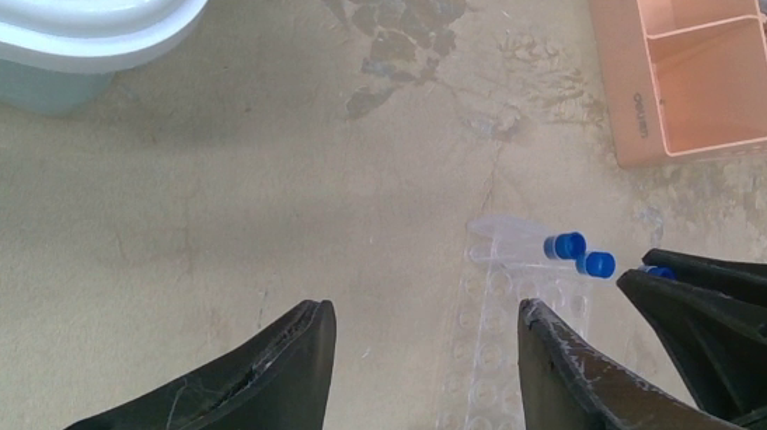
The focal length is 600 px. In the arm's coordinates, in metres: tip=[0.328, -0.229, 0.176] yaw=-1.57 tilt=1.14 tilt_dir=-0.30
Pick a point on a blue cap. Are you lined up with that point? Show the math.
Blue cap: pixel (598, 262)
Going straight down, the gripper lands at: (252, 329)
Error right in the picture ≈ 0.143 m
Error up in the picture ≈ 0.033 m
Picture right, in the arm's axes = (cos(yaw), sin(yaw)) = (cos(-1.57), sin(-1.57)) = (0.001, -1.000)
Picture up, in the arm's axes = (-sin(yaw), cos(yaw)) = (1.000, 0.001)
Move = error right × picture right + error up × picture up = 0.143 × (0.001, -1.000) + 0.033 × (1.000, 0.001) = (0.033, -0.143) m
Goal = tip + move = (0.328, -0.229) + (0.033, -0.143) = (0.361, -0.372) m
Distance to move = √(0.033² + (-0.143)²) = 0.147 m
Lined up (within 0.02 m)? 0.147 ≥ 0.02, so no
